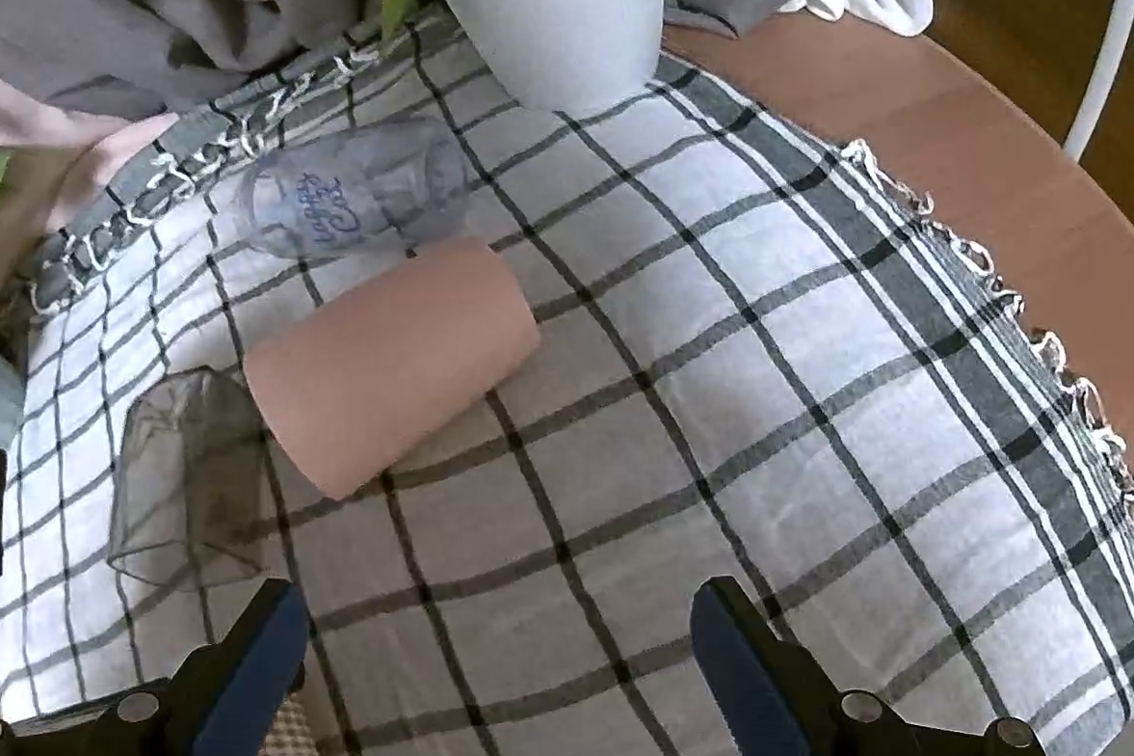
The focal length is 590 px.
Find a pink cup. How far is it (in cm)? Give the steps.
Location: (347, 389)
Edge pixels: (275, 439), (510, 271)
Apparent size = sqrt((510 - 275)^2 + (439 - 271)^2) = 289 px
True size ≈ 10.6 cm
Depth = focal length * true size / apparent size = 590 * 10.6 / 289 = 21.6 cm
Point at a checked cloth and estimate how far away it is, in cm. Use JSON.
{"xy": [776, 385], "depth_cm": 21.5}
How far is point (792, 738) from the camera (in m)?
0.065
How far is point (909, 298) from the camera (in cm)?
20.9
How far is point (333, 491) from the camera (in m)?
0.219
